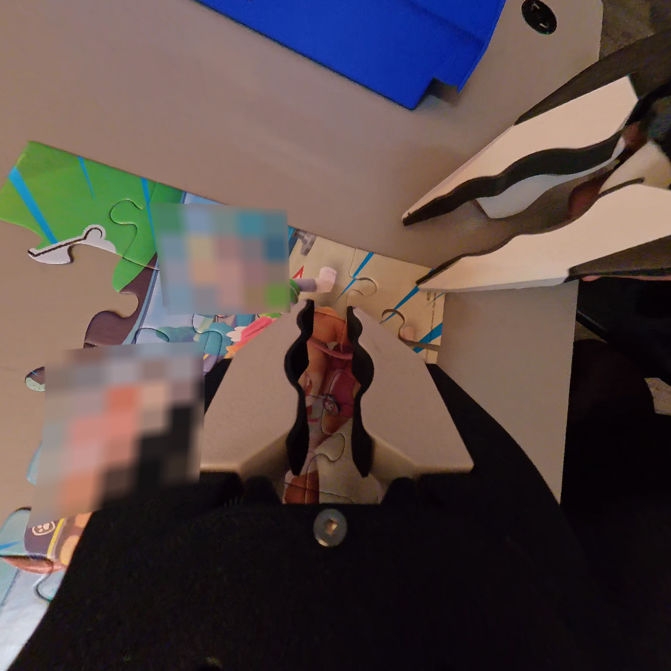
[request] Judging by depth only, is the surface at (376,180) nearer to the viewer than the surface at (608,114)?
[reply] nope
[request] Judging by depth only, is the surface at (364,334) nearer to the viewer than the surface at (370,166)?
[reply] yep
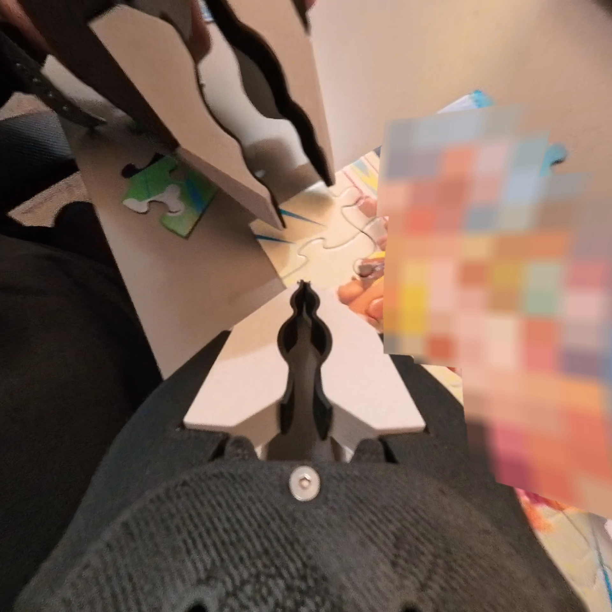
[request] Judging by depth only, is the surface at (337,482) nearer to the viewer than the surface at (395,63)?
[reply] yep
[request] Judging by depth only, is the surface at (17,61) nearer to the viewer than the surface at (288,80)?
[reply] nope
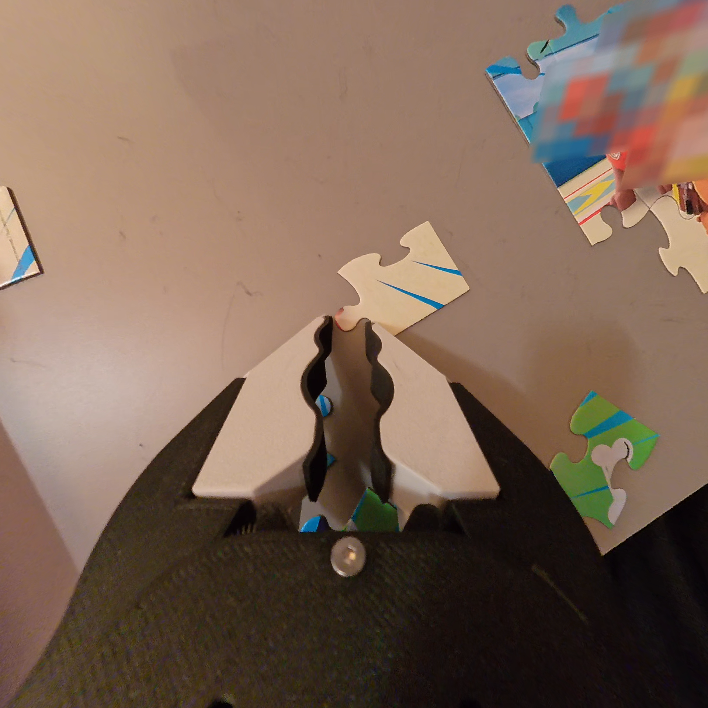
[request] Judging by depth only, is the surface at (60,578) nearer to the viewer than the surface at (642,365)?
[reply] yep
[request] Judging by depth only, is the surface at (658,512) nearer to the viewer than the surface at (225,465)?
[reply] nope
